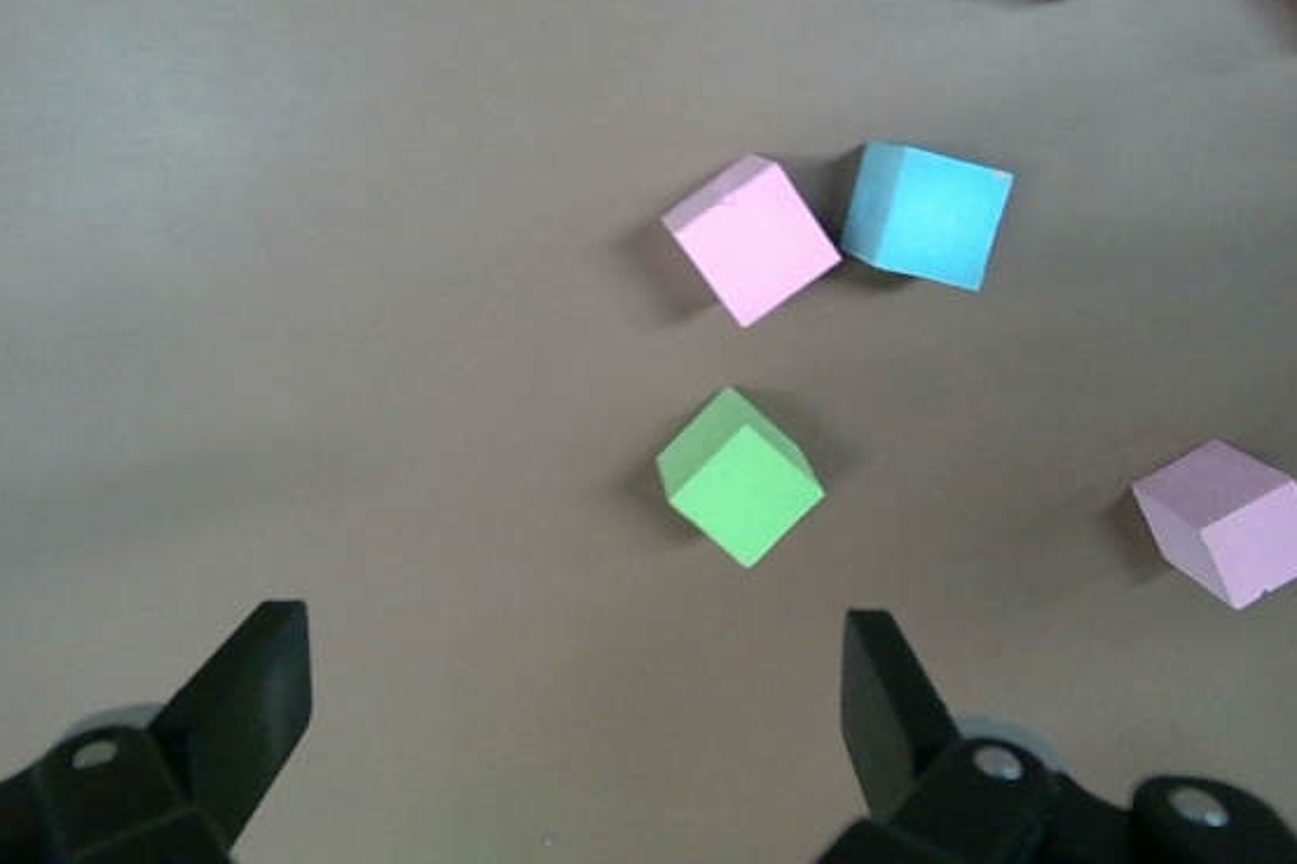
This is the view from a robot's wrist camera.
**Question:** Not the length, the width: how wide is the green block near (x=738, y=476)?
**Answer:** 8.1 cm wide.

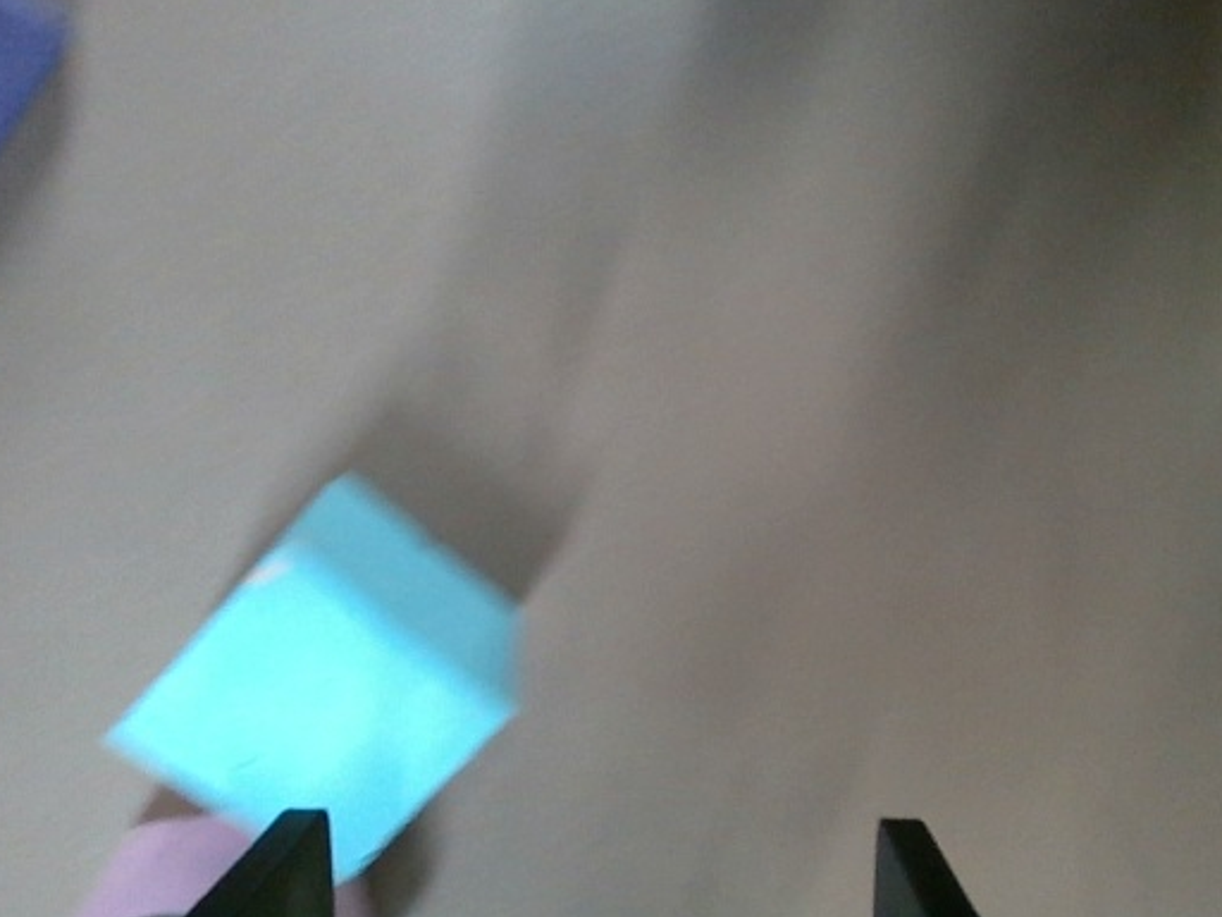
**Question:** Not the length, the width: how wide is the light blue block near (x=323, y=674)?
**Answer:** 8.3 cm wide.

